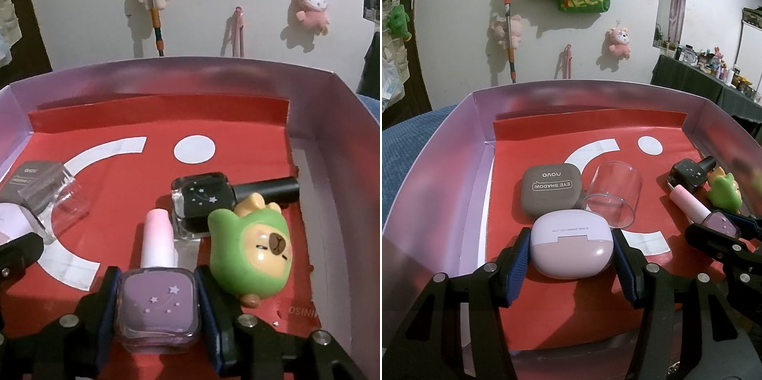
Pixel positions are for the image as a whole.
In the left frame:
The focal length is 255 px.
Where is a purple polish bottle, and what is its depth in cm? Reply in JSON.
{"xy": [158, 305], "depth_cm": 9.9}
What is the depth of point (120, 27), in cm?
106.6
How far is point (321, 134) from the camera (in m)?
0.170
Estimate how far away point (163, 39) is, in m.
1.078
